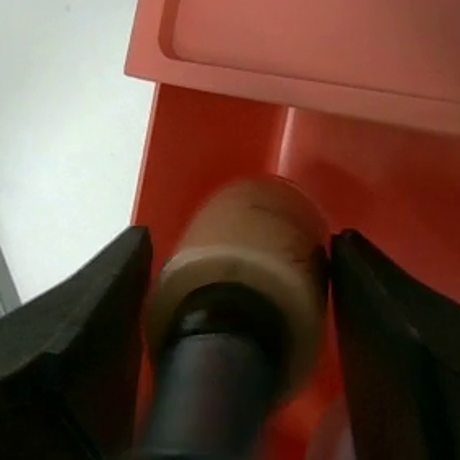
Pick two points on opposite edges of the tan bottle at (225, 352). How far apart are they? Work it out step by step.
Actual size ~ 3.1 cm
Opposite edges: (147, 342), (311, 364)
Size in the image = sqrt((311 - 147)**2 + (364 - 342)**2) = 165 px
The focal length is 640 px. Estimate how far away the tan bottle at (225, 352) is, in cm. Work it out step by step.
Distance = focal length * actual size / size in the image = 640 * 3.1 / 165 = 12.0 cm
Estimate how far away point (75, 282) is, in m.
0.108
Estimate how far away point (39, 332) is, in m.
0.086
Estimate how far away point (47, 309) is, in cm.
9.5
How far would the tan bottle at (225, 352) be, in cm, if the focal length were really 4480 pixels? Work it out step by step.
Distance = focal length * actual size / size in the image = 4480 * 3.1 / 165 = 84.2 cm
